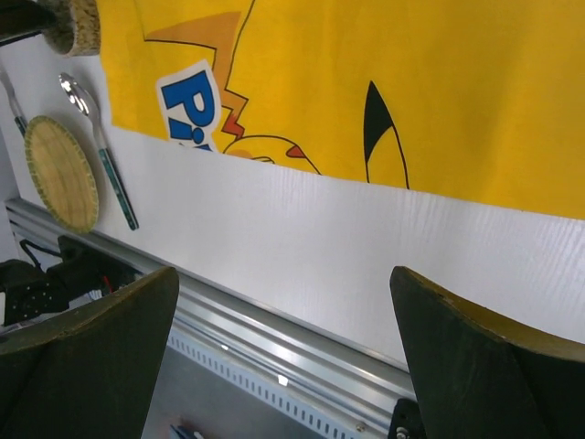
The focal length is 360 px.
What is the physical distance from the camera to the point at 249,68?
1.040ft

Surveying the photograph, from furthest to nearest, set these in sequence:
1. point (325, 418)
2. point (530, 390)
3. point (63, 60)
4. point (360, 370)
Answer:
point (63, 60) → point (325, 418) → point (360, 370) → point (530, 390)

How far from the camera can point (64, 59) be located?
0.459m

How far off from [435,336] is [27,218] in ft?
2.653

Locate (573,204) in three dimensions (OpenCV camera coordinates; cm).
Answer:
(18.0, -1.2, 22.6)

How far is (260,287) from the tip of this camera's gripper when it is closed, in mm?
268

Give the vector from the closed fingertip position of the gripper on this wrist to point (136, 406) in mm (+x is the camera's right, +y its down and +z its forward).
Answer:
(-44, 36, -41)

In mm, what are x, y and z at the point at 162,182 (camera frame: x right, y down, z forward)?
(-160, -49, 438)

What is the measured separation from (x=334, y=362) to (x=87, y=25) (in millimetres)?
448

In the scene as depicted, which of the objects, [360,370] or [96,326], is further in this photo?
[360,370]

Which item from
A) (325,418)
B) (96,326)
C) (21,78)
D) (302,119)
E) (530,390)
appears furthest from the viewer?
(21,78)

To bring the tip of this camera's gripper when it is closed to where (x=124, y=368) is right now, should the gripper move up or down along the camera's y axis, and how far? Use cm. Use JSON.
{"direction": "down", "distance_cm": 2.1}

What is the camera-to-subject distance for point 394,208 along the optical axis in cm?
29.2

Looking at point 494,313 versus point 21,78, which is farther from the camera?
point 21,78

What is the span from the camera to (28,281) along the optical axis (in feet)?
1.581

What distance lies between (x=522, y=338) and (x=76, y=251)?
2.199ft

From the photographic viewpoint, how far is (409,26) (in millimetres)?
239

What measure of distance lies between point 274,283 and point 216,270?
89 millimetres

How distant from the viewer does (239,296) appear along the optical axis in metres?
0.436

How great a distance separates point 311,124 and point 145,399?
243mm

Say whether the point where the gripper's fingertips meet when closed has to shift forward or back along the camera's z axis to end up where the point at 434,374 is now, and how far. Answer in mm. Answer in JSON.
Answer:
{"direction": "back", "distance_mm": 43}

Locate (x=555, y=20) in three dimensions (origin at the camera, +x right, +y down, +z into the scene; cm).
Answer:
(14.9, -11.4, 20.1)

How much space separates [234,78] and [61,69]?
29.8 cm

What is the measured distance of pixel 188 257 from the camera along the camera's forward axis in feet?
1.517

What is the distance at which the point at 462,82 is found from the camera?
0.771 feet

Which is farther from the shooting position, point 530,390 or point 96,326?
point 96,326

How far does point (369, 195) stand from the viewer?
11.78 inches
